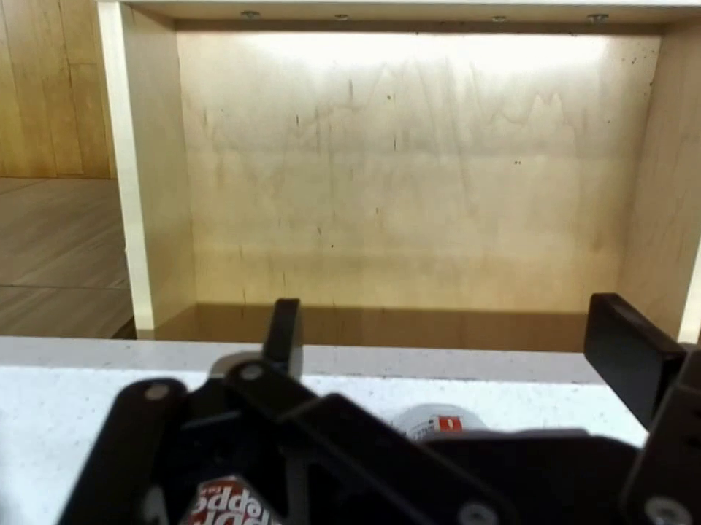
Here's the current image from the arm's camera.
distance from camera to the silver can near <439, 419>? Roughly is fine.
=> 29 centimeters.
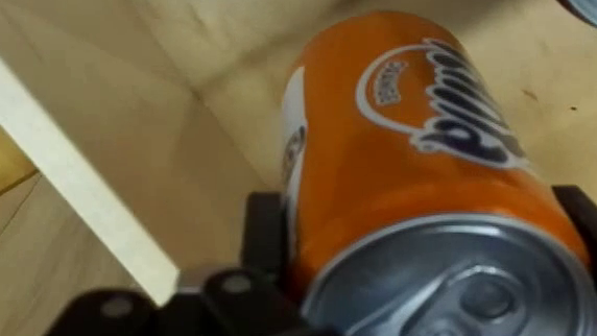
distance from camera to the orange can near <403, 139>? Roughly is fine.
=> 14 centimeters.
